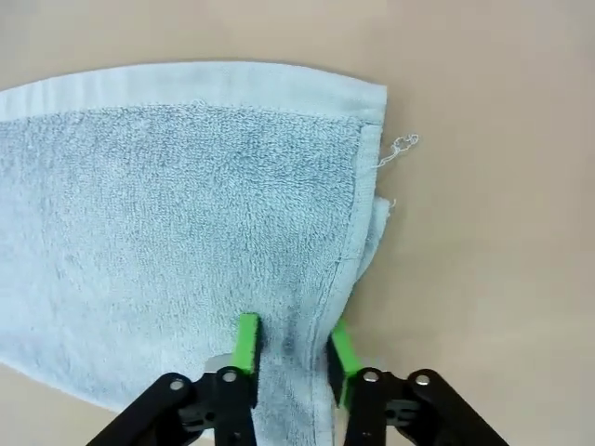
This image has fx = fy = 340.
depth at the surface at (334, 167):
13.0 cm
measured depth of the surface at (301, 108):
12.4 cm
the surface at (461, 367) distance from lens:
15.7 cm
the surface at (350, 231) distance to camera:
13.6 cm
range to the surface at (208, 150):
13.1 cm
